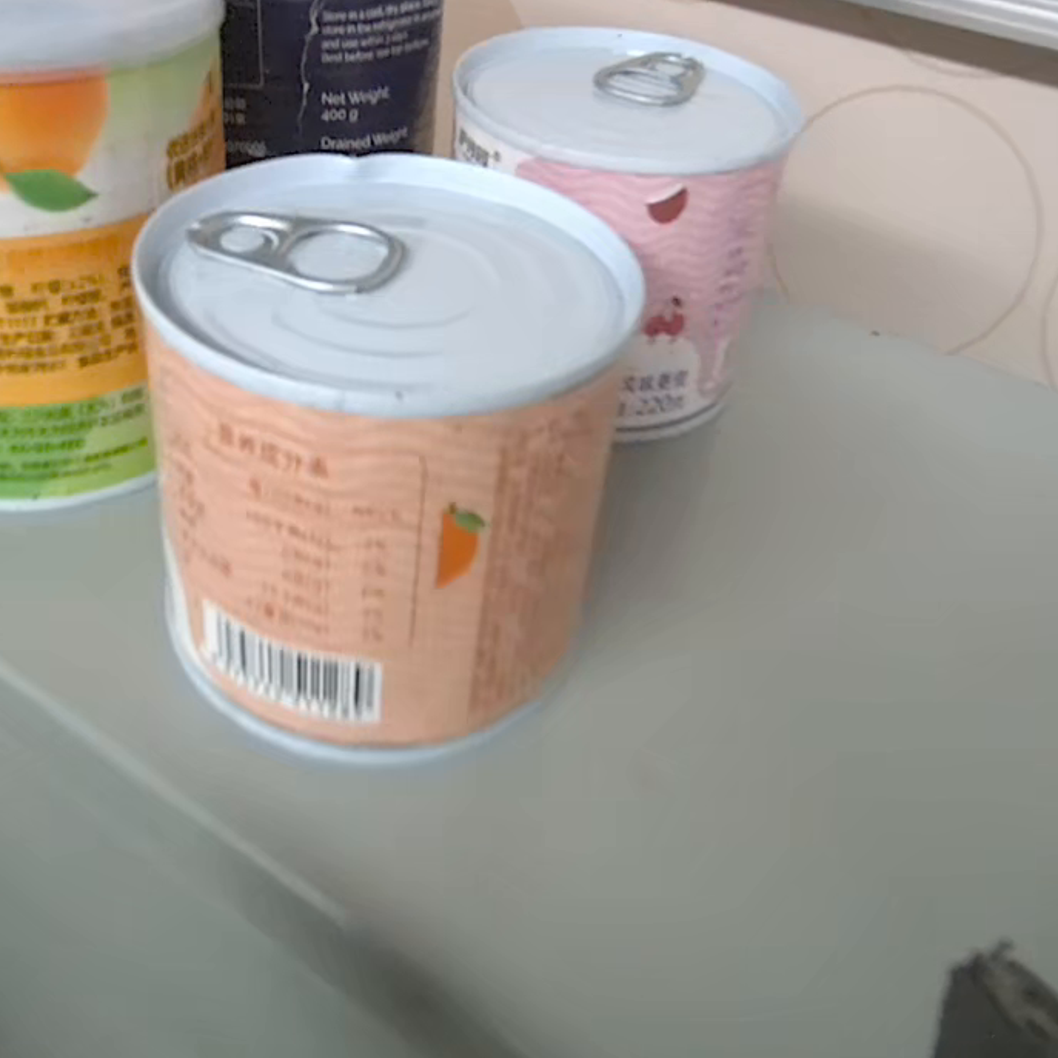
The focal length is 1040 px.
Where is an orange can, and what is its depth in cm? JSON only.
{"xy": [384, 461], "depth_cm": 12.9}
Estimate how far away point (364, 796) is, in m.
0.154
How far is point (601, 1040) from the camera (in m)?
0.129
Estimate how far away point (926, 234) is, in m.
0.399
